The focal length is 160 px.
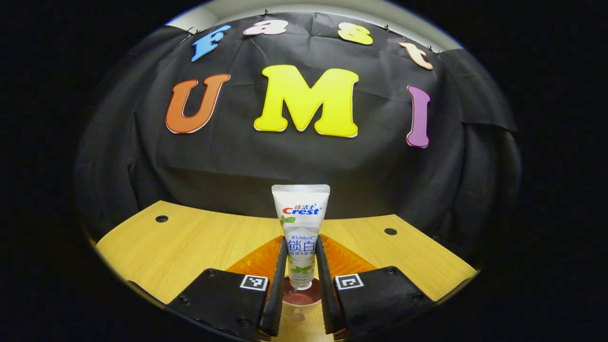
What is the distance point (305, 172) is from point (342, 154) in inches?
5.62

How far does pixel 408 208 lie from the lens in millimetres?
528

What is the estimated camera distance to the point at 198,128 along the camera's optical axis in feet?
1.363

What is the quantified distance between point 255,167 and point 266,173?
41 mm

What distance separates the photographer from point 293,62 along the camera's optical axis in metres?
0.415

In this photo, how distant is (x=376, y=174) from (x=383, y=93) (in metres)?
0.386

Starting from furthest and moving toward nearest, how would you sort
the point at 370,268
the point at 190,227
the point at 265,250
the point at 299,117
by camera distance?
the point at 299,117, the point at 190,227, the point at 265,250, the point at 370,268

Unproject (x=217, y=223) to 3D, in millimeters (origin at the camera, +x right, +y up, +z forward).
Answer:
(-260, -169, 393)

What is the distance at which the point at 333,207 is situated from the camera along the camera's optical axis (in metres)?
0.523

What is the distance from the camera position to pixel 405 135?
49.1 cm

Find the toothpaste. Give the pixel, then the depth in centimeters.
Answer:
[300,228], 12.8 centimeters

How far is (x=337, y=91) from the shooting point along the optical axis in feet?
1.506

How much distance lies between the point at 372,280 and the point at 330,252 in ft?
0.182

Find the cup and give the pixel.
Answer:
(299, 299)

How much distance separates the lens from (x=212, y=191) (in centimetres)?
45.8

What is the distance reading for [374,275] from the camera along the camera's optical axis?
0.209 ft

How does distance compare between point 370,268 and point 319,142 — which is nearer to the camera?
point 370,268

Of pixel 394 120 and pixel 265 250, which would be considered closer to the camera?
pixel 265 250

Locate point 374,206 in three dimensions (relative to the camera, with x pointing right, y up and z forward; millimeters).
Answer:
(289, -145, 550)
